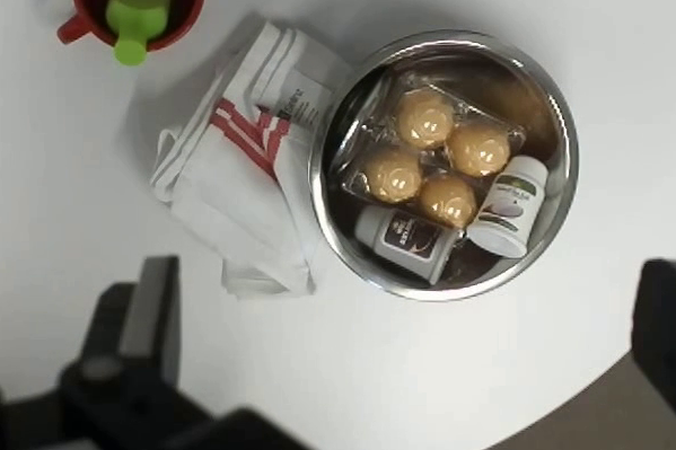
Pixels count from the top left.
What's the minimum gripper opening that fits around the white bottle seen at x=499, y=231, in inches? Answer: 1.5 inches.
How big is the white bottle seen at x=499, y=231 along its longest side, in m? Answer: 0.076 metres.
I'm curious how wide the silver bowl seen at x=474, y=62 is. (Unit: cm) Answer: 19.0 centimetres.
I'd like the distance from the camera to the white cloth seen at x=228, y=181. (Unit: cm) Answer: 64.6 centimetres.
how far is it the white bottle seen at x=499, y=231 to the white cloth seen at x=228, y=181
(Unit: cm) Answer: 20.6 centimetres.
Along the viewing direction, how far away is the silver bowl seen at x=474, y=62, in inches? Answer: 24.0 inches.
